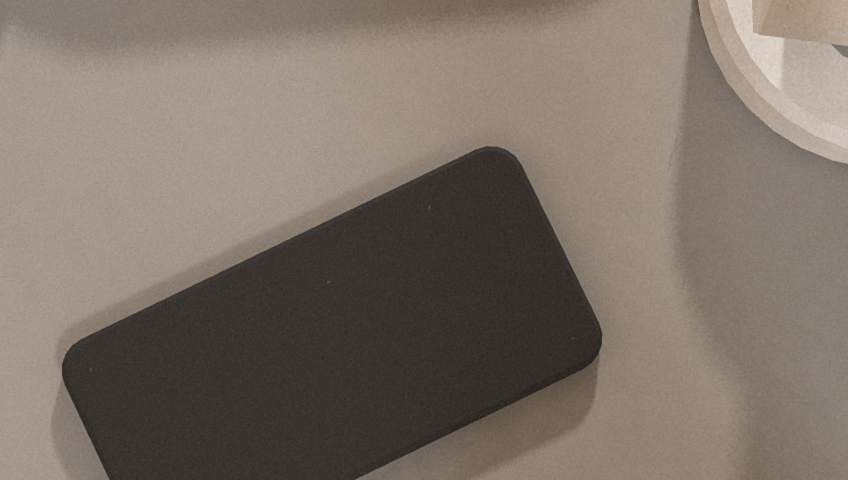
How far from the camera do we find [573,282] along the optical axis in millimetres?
803

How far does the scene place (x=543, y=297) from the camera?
80.3 cm

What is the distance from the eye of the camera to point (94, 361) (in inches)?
31.56

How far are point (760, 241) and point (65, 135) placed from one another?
206 mm

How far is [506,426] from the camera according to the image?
2.649 ft

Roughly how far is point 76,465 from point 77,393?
0.073ft

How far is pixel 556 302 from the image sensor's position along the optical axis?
2.633 feet

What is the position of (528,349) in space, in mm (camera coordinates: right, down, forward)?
(30, 32, 801)

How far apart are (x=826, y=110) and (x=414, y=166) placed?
0.122 m

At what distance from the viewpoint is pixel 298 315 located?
0.803 metres

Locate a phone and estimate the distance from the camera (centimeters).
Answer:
(344, 338), 80.2 centimeters

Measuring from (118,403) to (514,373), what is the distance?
0.114 meters

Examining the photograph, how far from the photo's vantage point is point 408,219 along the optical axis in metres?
0.805

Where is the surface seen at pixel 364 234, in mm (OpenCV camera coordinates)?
(-17, -2, 805)

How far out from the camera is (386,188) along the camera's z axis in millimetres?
814
